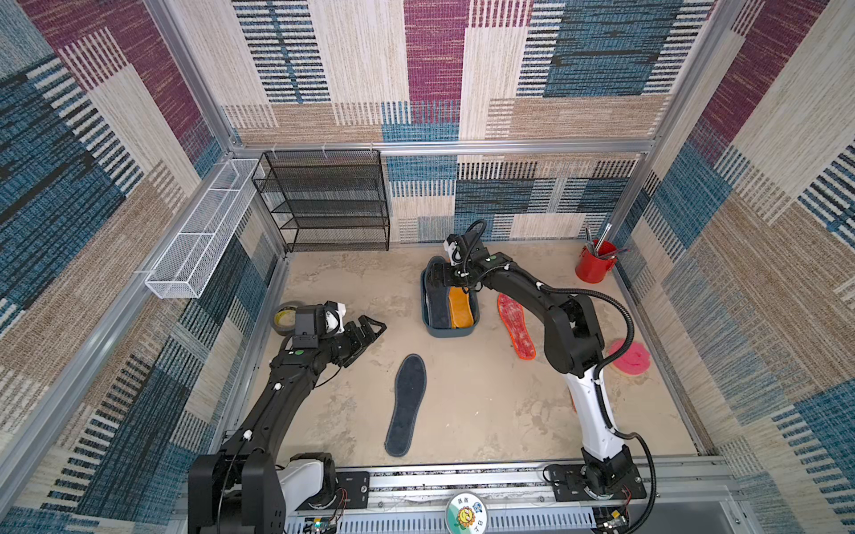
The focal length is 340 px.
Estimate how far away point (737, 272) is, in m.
0.730
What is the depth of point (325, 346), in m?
0.701
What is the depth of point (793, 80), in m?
0.605
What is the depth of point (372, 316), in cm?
104.5
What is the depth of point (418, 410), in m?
0.863
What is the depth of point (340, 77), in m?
0.818
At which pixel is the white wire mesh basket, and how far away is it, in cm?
(189, 263), 73.0 cm
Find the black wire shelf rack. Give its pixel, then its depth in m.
(318, 197), 1.105 m
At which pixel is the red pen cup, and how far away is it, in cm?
(594, 261), 105.0 cm
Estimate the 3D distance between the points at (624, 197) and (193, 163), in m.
1.223
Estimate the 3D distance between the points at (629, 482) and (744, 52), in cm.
95.2
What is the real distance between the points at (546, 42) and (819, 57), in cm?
46.9
